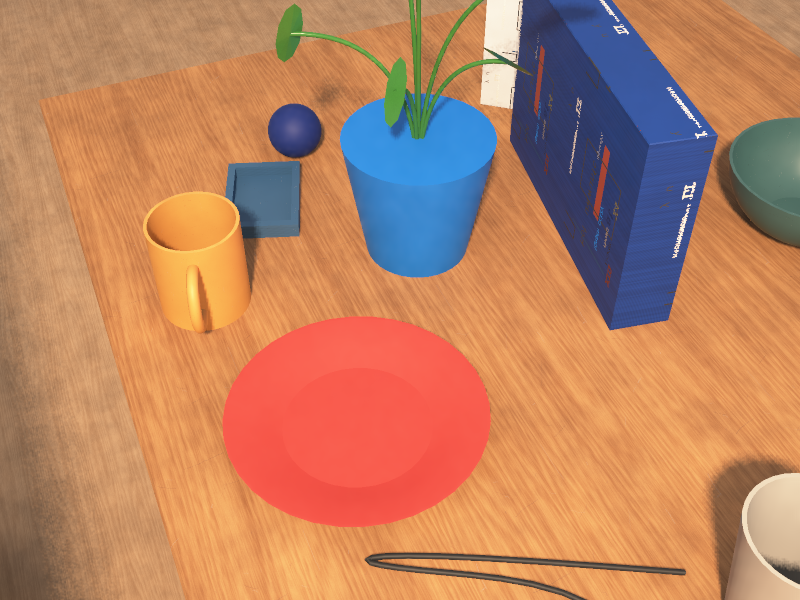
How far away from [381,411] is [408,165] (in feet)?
0.691

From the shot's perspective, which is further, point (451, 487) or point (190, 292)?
point (190, 292)

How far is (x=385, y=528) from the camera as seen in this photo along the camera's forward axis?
2.417 ft

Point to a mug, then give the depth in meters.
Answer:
[200, 268], 0.830 meters

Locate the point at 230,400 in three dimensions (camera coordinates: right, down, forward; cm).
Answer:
(-13.7, 8.1, 79.8)

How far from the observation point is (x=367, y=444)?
787 millimetres

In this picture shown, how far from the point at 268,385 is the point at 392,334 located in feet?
0.380

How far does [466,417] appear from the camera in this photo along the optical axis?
793 mm

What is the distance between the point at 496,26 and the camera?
1062 millimetres

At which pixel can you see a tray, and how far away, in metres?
[266,197], 1.011 metres

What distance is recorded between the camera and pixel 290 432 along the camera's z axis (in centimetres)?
79.5

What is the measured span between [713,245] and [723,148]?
16.5 cm

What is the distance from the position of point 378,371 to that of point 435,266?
0.432 ft

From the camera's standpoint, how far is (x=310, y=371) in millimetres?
838

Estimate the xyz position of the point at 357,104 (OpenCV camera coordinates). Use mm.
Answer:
(-49, -224, 1136)

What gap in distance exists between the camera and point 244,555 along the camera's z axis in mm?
721

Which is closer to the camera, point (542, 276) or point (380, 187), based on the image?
point (380, 187)

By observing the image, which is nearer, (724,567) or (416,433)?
(724,567)

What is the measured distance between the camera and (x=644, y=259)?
0.825 metres
